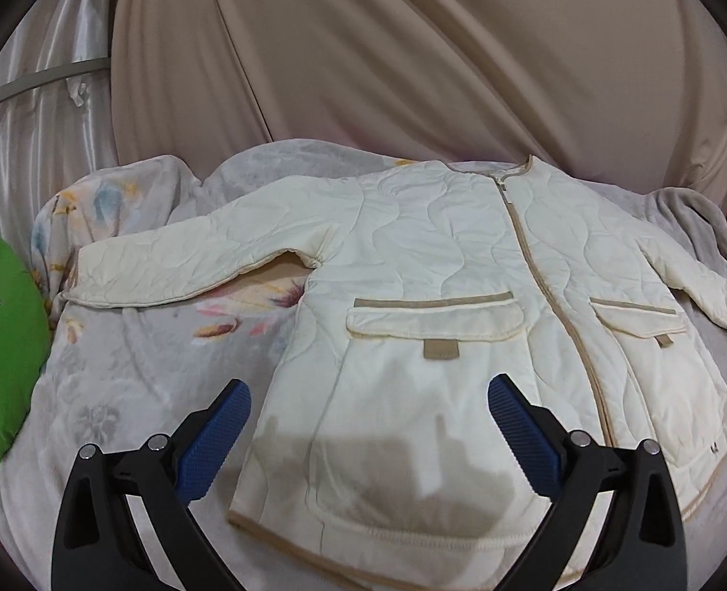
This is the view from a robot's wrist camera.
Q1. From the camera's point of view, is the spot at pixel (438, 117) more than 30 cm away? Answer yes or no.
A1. yes

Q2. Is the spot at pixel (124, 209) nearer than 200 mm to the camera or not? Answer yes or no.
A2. no

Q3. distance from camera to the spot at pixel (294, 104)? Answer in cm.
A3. 44.4

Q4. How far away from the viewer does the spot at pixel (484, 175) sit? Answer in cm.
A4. 41.0

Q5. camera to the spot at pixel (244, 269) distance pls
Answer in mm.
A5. 286

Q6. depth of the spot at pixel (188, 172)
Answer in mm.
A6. 516

